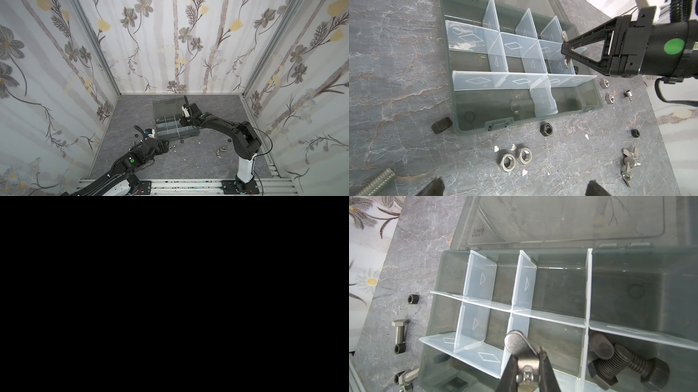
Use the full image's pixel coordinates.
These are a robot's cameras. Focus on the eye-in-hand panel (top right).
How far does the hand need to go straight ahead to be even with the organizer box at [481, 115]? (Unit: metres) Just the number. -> 0.131
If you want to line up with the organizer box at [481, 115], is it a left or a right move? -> left
